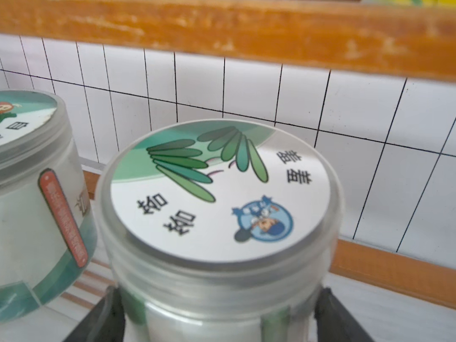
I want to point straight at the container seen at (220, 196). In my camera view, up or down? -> Up.
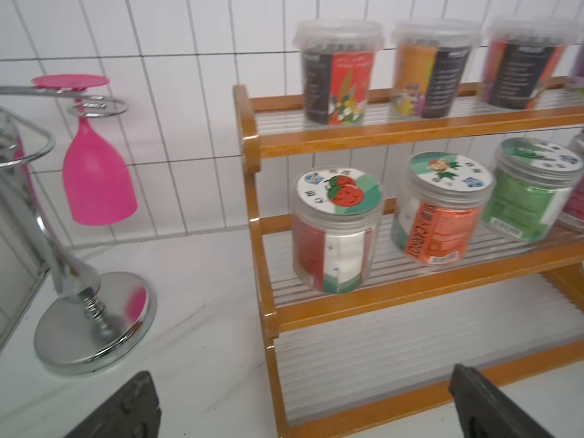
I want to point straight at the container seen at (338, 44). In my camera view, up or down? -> Up.
